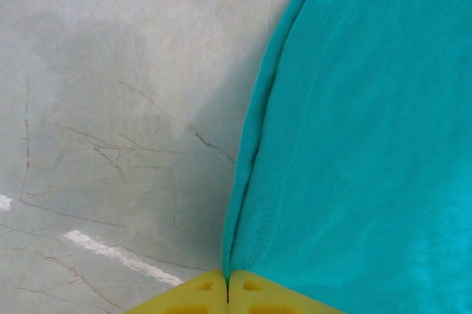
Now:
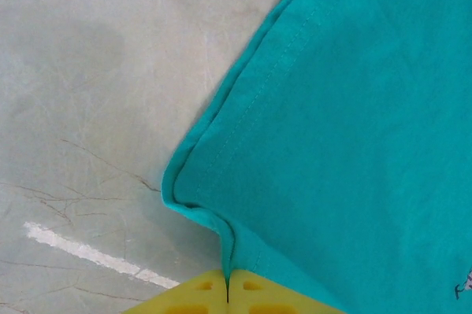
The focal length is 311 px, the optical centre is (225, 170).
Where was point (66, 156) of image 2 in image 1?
[122, 100]
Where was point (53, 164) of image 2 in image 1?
[109, 108]
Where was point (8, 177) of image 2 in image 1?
[63, 119]
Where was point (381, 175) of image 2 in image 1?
[443, 145]
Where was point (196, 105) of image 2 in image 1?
[256, 54]
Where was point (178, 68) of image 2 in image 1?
[240, 11]
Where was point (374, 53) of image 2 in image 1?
[444, 6]
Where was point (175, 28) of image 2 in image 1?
out of view
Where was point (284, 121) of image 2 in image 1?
[346, 76]
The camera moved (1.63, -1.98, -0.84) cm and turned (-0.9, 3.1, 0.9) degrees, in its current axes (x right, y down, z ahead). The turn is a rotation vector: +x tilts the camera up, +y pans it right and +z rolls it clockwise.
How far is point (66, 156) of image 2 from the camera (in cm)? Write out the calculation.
In image 1: (122, 100)
Lens distortion: small
Without the rotation = (122, 100) rotated by (0.9, -3.1, -0.9) degrees = (101, 95)
Parallax in y = 95 - 156 = -61 px
Pixels from centre = 95 - 170 = -75 px
Depth = (focal length × move down - pixels from centre × move ahead) / parallax = (311 × (-1.98) - (-75) × (-0.84)) / (-61) = (-615.78 - 63) / (-61) = -678.78 / (-61) = 11.1 cm
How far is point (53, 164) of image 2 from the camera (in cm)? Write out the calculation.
In image 1: (109, 108)
Lens distortion: small
Without the rotation = (109, 108) rotated by (0.9, -3.1, -0.9) degrees = (88, 103)
Parallax in y = 103 - 164 = -61 px
Pixels from centre = 103 - 170 = -67 px
Depth = (focal length × move down - pixels from centre × move ahead) / parallax = (311 × (-1.98) - (-67) × (-0.84)) / (-61) = (-615.78 - 56.28) / (-61) = -672.06 / (-61) = 11.0 cm
